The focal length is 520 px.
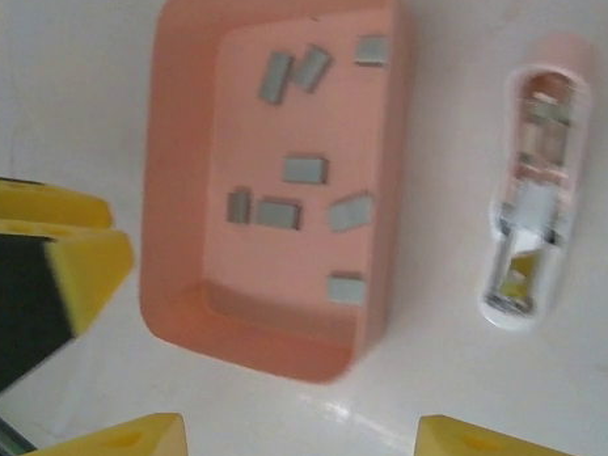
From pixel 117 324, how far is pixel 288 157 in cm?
17.3

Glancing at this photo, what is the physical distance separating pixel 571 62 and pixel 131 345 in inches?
11.70

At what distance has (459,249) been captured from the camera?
9.09 inches

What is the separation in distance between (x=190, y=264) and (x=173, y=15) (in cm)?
13.4

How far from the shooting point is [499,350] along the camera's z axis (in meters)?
0.221

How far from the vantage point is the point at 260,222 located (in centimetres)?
28.4

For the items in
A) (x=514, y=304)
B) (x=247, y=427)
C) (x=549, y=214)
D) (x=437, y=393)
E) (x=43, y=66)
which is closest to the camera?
(x=549, y=214)

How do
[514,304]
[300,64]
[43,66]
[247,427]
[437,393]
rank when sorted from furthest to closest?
[43,66]
[247,427]
[300,64]
[437,393]
[514,304]

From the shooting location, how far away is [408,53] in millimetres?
236

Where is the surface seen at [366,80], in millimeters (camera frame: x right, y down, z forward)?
(30, -71, 255)

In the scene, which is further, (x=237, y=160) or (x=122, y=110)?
(x=122, y=110)

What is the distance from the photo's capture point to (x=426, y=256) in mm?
238

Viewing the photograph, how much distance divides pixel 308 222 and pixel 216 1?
0.122 m

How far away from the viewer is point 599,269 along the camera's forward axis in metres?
0.203

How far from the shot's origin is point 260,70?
0.286 meters

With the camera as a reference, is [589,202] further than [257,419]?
No

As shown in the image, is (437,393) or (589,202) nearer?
(589,202)

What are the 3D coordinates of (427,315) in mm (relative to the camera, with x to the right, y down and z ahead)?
(57, 40, 237)

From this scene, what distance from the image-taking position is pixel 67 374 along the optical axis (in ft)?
1.230

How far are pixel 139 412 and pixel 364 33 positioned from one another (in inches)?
10.63

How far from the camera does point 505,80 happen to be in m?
0.223

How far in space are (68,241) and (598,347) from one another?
7.95 inches

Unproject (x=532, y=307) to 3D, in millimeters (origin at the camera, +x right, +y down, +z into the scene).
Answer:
(94, 33, 211)
